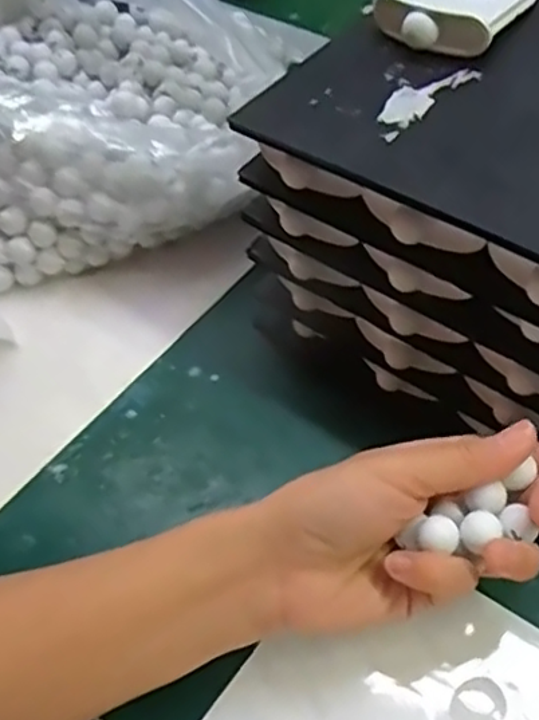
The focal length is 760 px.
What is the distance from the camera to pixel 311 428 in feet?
1.30

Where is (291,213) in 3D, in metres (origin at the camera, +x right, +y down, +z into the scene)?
(0.011, -0.067, 0.358)

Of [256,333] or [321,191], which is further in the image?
[256,333]

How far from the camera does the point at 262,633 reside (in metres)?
0.29

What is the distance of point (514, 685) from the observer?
0.31 meters

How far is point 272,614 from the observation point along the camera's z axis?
290 mm

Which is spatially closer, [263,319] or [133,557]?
[133,557]

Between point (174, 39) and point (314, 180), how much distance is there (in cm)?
25.8

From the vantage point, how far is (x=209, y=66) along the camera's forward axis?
20.82 inches

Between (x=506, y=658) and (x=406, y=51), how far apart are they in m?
0.28

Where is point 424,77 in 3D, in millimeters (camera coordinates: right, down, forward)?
(70, -126, 350)

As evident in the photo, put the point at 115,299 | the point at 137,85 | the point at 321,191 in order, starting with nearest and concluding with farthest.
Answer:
1. the point at 321,191
2. the point at 115,299
3. the point at 137,85

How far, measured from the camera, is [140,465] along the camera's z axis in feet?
1.27

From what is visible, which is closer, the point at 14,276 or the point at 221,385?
the point at 221,385

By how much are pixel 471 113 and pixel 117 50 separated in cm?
30.1

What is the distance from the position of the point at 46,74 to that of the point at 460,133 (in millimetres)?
321

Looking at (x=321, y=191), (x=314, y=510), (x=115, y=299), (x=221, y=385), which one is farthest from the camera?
(x=115, y=299)

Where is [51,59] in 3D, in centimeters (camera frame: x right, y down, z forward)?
(-14.4, -19.8, 53.0)

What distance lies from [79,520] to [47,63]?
1.052ft

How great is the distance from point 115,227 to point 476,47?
8.51 inches

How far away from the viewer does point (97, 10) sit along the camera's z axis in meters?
0.57

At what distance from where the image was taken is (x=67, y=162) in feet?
1.43

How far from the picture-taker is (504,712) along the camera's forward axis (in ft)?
0.99
